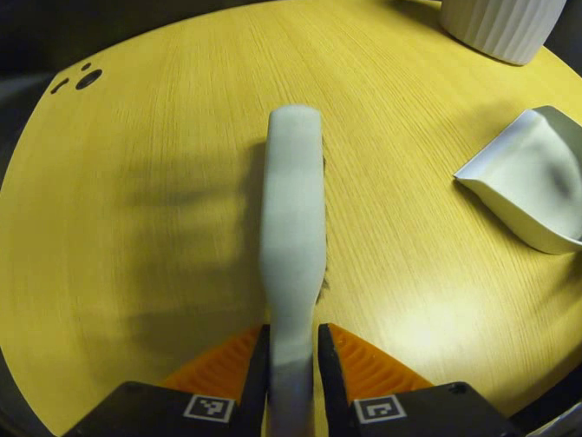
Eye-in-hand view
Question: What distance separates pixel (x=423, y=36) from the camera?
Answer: Roughly 10.0 in.

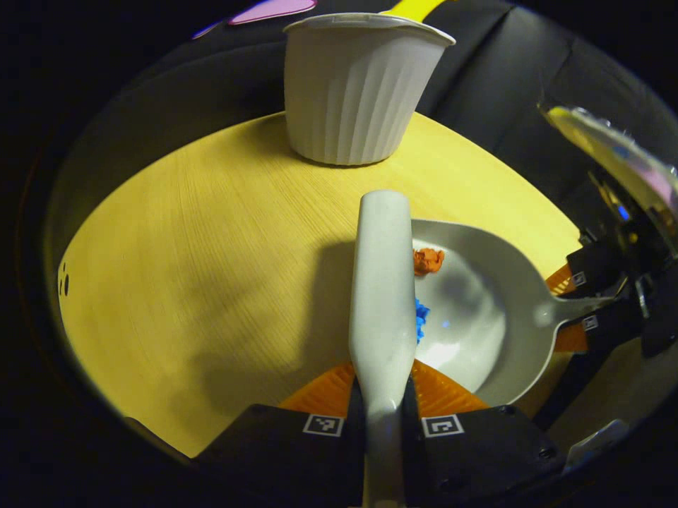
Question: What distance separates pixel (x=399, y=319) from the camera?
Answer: Roughly 4.1 in.

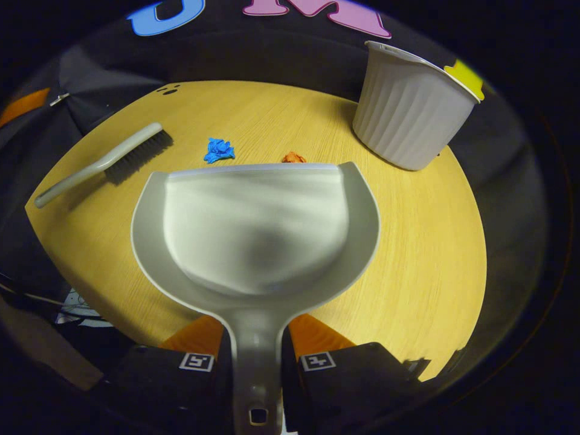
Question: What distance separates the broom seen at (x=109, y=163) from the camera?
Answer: Roughly 7.6 in.

